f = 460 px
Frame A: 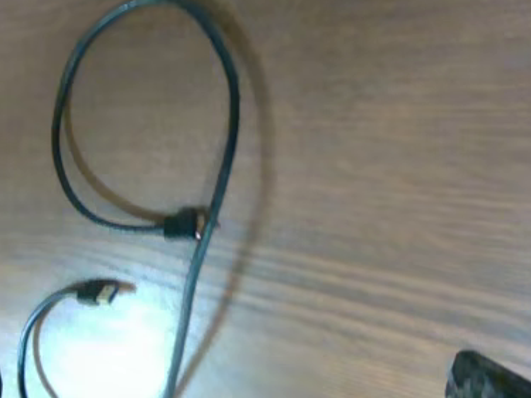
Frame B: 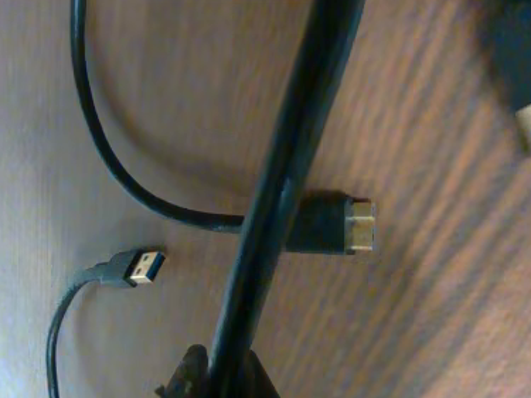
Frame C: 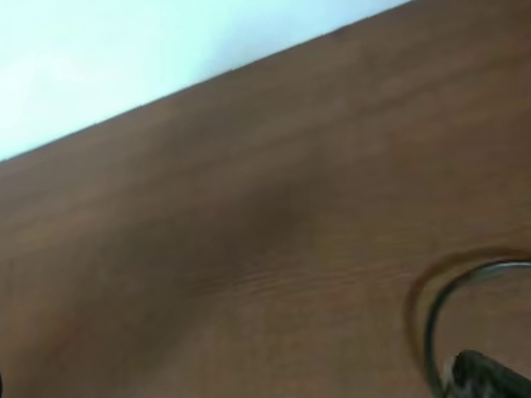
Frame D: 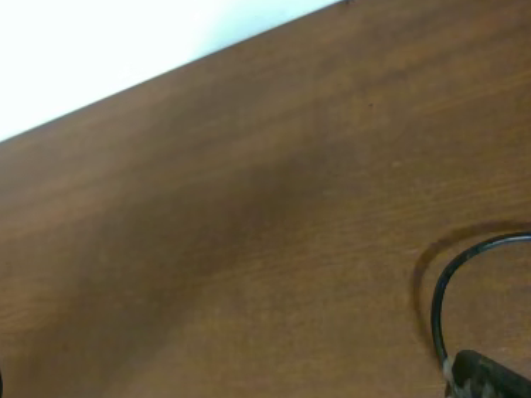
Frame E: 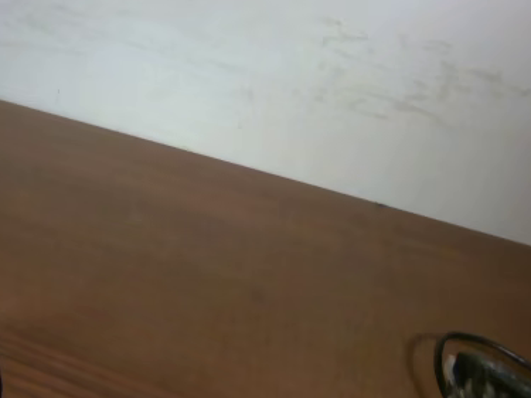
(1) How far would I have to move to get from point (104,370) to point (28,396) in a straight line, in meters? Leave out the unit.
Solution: 0.046
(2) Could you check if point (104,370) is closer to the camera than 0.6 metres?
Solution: Yep
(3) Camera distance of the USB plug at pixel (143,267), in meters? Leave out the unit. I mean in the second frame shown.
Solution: 0.177
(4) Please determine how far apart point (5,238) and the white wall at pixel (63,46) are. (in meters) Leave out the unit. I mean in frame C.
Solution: 0.240
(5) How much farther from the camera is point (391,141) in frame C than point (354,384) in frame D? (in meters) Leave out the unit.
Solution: 0.073
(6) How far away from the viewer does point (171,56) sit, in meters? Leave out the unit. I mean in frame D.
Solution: 0.479
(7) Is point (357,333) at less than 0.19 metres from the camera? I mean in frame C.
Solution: Nope
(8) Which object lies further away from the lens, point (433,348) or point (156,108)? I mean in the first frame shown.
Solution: point (156,108)
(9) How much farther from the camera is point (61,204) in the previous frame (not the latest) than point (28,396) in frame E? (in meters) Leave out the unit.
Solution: 0.223
